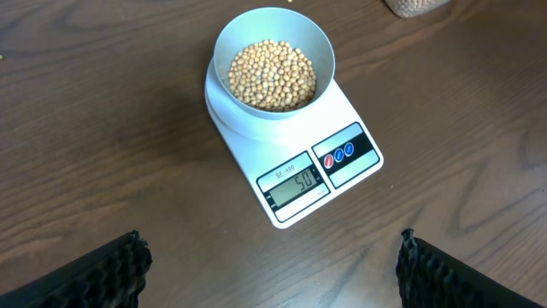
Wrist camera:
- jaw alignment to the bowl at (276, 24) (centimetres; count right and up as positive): [0.1, 6.7]
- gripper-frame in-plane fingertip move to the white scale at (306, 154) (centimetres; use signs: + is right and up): [3.5, -6.5]
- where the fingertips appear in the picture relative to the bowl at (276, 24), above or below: below
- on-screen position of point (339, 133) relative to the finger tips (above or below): above
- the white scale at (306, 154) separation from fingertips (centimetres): 22.3
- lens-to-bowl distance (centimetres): 30.0
